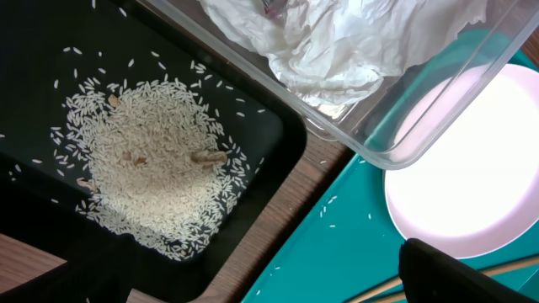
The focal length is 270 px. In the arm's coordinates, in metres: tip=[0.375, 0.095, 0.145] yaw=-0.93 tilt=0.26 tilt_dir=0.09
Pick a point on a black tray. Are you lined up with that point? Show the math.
Black tray: at (45, 26)
Spot straight below the gripper: (245, 151)
Error right in the picture ≈ -0.145 m
Error up in the picture ≈ 0.095 m
Picture right, in the arm's axes = (cos(yaw), sin(yaw)) = (cos(-0.93), sin(-0.93)) = (0.598, -0.802)
Picture up, in the arm's axes = (-sin(yaw), cos(yaw)) = (0.802, 0.598)
Move = error right × picture right + error up × picture up = -0.145 × (0.598, -0.802) + 0.095 × (0.802, 0.598) = (-0.011, 0.173) m
Goal = tip + move = (0.375, 0.095) + (-0.011, 0.173) = (0.364, 0.268) m
Distance to move = √((-0.011)² + 0.173²) = 0.173 m
Lined up (within 0.02 m)? 0.173 ≥ 0.02, so no
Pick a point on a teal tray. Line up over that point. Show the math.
Teal tray: at (333, 261)
Spot straight below the gripper: (245, 151)
Error right in the picture ≈ 0.090 m
Error up in the picture ≈ -0.120 m
Picture right, in the arm's axes = (cos(yaw), sin(yaw)) = (cos(-0.93), sin(-0.93)) = (0.598, -0.802)
Picture up, in the arm's axes = (-sin(yaw), cos(yaw)) = (0.802, 0.598)
Move = error right × picture right + error up × picture up = 0.090 × (0.598, -0.802) + (-0.120) × (0.802, 0.598) = (-0.042, -0.144) m
Goal = tip + move = (0.375, 0.095) + (-0.042, -0.144) = (0.333, -0.049) m
Distance to move = √((-0.042)² + (-0.144)²) = 0.150 m
Already lined up (within 0.02 m)? 0.150 ≥ 0.02, so no
